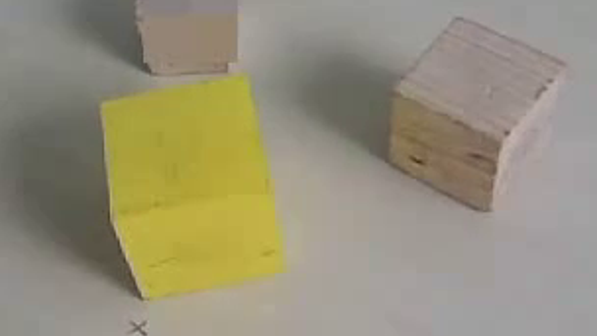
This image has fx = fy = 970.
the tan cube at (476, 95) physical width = 56 millimetres
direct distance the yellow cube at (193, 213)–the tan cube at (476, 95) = 121 millimetres
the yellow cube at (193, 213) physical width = 59 millimetres
